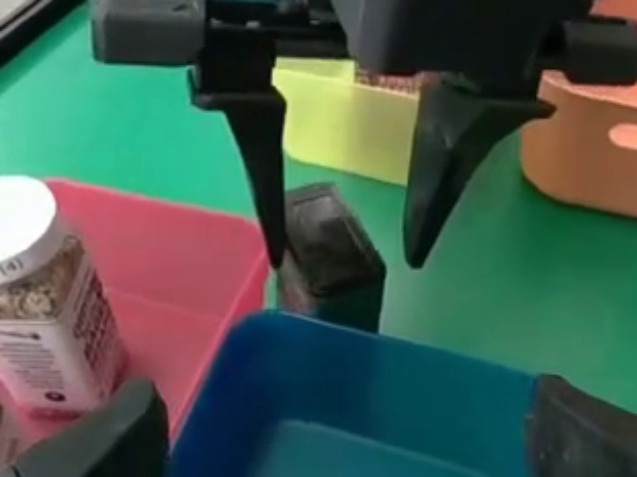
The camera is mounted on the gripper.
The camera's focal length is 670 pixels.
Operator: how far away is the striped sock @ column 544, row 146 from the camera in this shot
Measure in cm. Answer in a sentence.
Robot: This photo doesn't show any striped sock.
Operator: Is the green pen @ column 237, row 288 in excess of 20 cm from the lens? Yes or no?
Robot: This image doesn't seem to have a green pen in it.
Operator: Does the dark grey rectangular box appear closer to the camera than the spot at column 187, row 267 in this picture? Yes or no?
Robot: yes
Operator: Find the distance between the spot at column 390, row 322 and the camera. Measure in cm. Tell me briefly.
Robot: About 33.4 cm.
